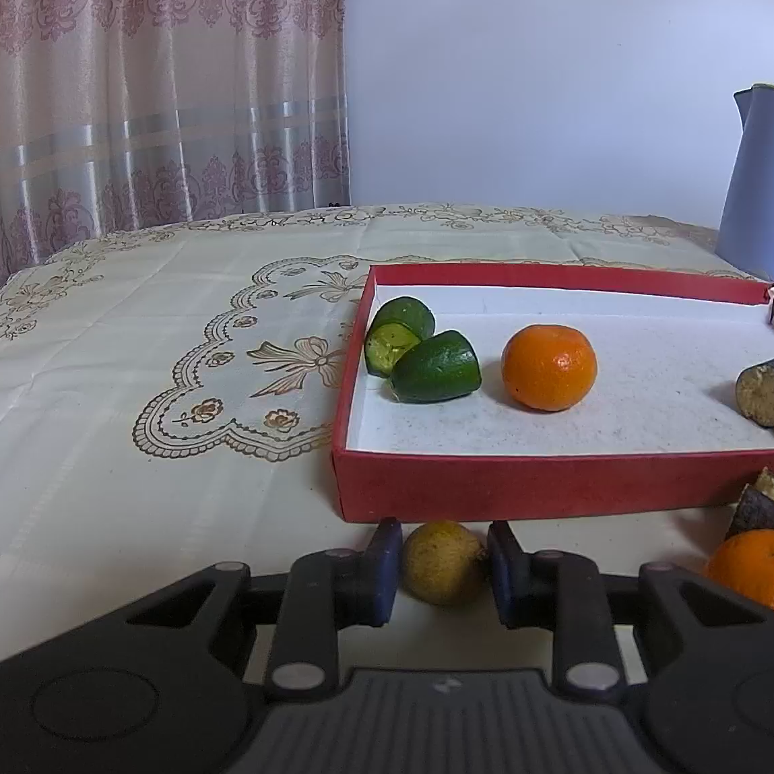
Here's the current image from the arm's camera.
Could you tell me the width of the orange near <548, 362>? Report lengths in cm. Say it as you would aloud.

four centimetres

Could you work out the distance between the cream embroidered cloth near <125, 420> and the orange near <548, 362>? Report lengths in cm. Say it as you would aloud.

twenty-one centimetres

